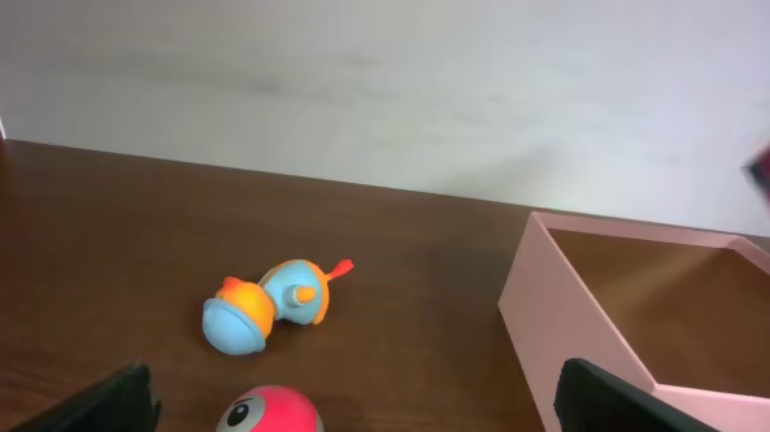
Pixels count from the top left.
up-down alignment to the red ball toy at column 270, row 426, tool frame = 10.9 cm down
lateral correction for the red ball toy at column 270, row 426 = left
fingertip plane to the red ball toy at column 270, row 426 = 7.8 cm
